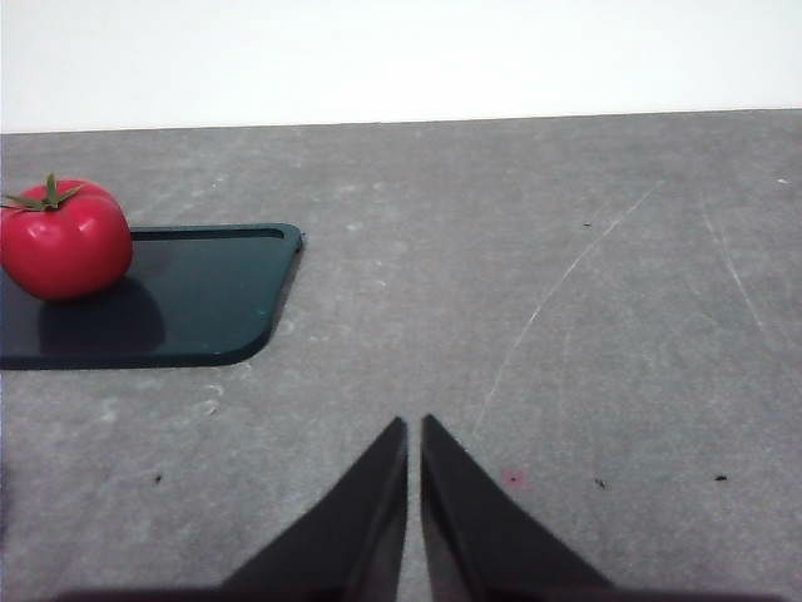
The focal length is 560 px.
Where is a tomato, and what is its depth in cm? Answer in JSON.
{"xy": [65, 235], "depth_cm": 33.6}
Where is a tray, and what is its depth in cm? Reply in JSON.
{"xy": [198, 297], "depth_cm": 36.9}
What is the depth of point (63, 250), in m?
0.34
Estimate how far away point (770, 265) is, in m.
0.39
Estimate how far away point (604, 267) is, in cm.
39.3
